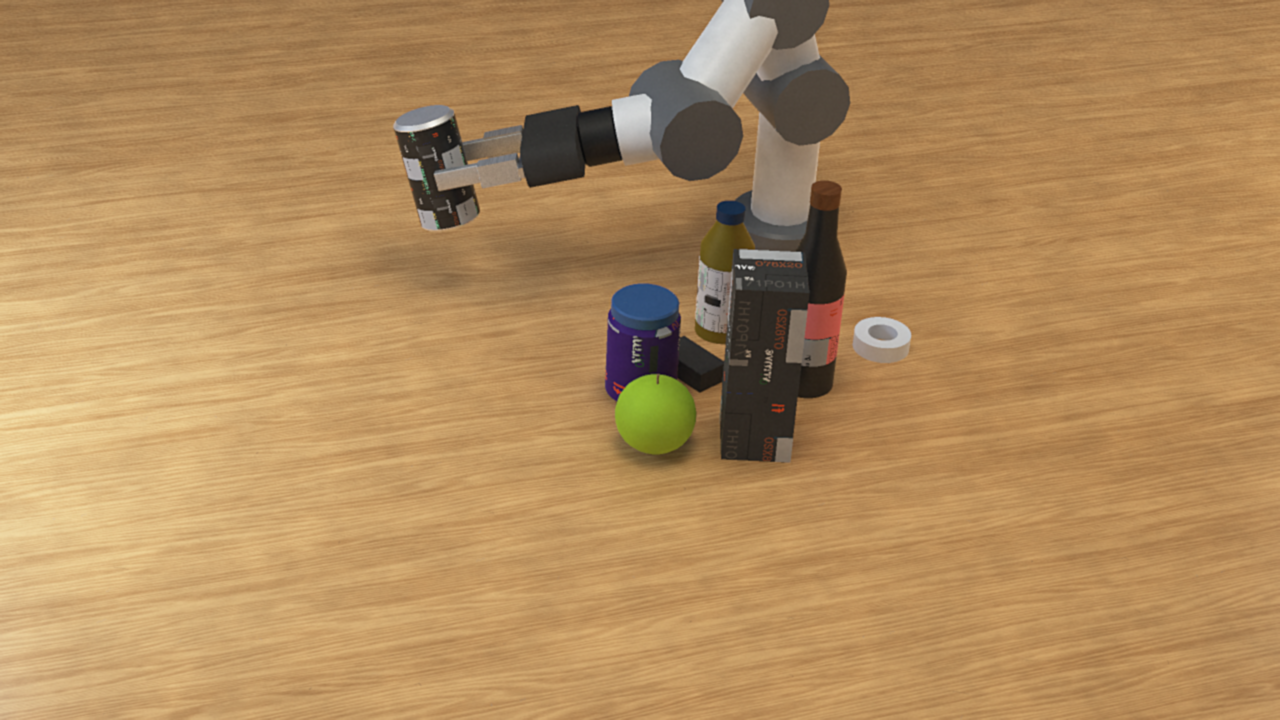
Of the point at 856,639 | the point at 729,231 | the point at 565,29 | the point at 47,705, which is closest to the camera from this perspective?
the point at 47,705

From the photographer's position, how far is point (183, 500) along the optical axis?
1743mm

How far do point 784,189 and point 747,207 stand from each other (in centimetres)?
7.1

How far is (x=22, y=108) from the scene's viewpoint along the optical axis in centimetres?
238.1

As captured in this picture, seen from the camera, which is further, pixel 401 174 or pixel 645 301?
pixel 401 174

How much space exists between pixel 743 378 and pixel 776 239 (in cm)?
39.1

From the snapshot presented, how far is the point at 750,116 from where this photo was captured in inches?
96.64

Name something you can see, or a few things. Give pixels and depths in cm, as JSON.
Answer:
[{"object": "bottle", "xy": [719, 270], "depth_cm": 195.2}, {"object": "jar", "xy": [641, 336], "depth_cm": 184.1}]

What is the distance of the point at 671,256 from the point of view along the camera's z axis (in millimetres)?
2149

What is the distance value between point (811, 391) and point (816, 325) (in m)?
0.081

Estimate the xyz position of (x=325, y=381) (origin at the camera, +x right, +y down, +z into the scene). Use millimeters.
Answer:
(-322, 22, 1912)

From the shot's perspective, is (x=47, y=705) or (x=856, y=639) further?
(x=856, y=639)

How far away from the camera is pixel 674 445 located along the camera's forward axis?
1.808m

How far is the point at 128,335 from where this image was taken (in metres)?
1.965

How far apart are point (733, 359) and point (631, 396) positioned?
0.359 feet

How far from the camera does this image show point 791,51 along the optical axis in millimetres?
2020

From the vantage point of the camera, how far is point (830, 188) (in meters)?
1.820

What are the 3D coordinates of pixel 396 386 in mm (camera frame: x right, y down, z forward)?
(-249, 27, 1910)
